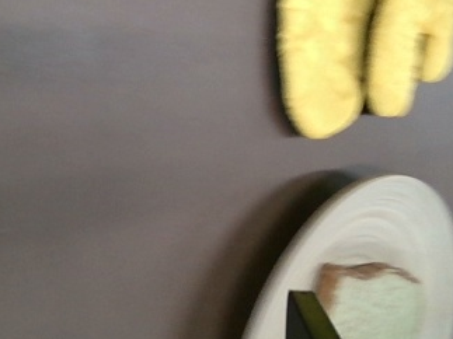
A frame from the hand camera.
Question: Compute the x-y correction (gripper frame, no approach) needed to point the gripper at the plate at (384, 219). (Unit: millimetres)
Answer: It's 198 mm right and 49 mm down in the gripper's frame.

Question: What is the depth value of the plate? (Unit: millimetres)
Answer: Roughly 454 mm.

